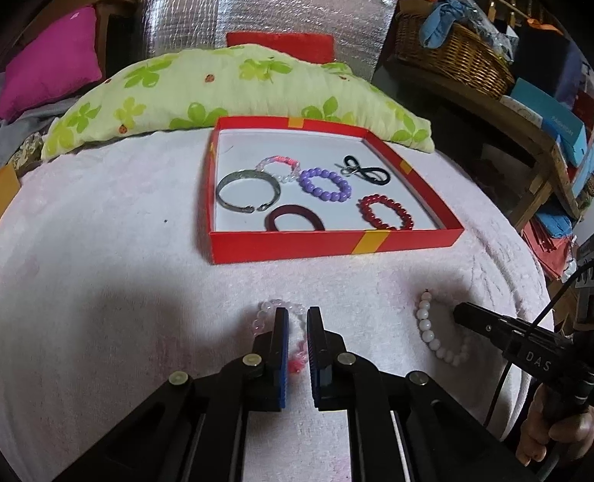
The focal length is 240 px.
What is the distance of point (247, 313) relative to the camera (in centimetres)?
14.7

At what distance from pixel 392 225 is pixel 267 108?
0.29 meters

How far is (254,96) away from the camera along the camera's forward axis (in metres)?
0.35

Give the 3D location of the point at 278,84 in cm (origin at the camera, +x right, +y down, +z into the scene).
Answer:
(-3.2, -28.1, 35.4)

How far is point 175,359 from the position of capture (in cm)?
11.5

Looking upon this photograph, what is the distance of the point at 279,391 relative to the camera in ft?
0.21

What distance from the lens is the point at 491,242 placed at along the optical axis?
28.9 centimetres

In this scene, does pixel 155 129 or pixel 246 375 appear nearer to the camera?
pixel 246 375

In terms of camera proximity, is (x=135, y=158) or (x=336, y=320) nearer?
(x=336, y=320)

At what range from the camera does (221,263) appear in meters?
0.17

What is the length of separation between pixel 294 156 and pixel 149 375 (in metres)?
0.29

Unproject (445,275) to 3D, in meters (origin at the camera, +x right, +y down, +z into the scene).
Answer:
(0.154, 0.033, 0.207)

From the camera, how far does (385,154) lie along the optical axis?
35.6 cm

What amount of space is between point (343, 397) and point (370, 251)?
0.15 metres

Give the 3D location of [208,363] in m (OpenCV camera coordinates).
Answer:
(-0.053, 0.072, 0.119)

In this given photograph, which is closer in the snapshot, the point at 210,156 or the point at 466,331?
the point at 466,331

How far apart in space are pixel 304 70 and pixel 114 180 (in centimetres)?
38.7

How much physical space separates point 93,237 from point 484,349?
1.261ft

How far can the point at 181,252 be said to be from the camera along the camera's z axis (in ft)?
0.56

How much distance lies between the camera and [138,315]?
0.13 metres

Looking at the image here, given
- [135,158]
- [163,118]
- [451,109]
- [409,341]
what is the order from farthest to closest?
1. [451,109]
2. [163,118]
3. [135,158]
4. [409,341]

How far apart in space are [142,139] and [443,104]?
119.9 centimetres

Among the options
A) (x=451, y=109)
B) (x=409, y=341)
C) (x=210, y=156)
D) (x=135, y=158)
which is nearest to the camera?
(x=409, y=341)
